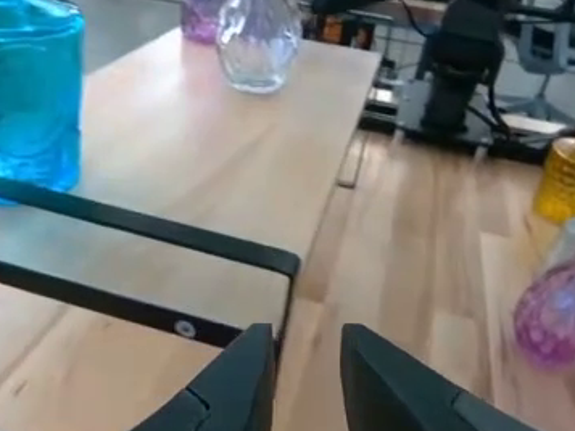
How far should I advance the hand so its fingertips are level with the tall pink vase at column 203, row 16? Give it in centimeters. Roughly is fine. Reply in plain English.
Looking down the gripper's axis, the fingertips are behind the tall pink vase at column 203, row 16 by 40 cm.

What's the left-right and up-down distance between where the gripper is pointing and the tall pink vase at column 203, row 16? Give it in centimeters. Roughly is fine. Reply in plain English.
In the wrist camera view, aligning the jaws with the tall pink vase at column 203, row 16 takes a move of 7 cm left and 10 cm up.

